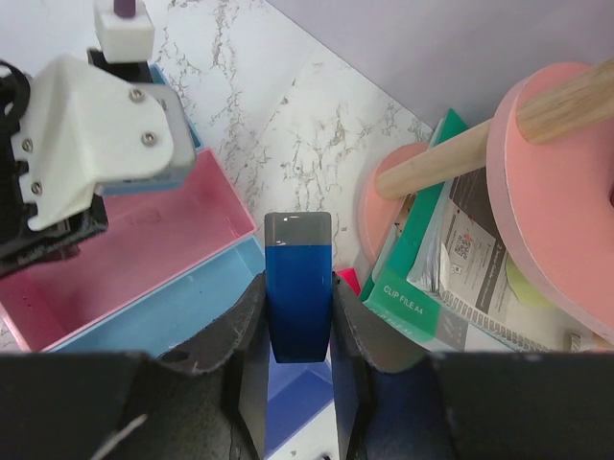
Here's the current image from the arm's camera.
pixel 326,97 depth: 0.414 m
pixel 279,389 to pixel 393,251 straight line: 0.166 m
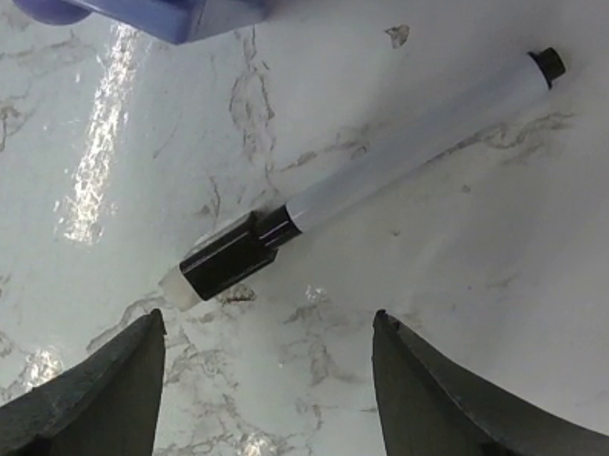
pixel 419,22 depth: 0.143 m
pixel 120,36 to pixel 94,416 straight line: 0.101 m
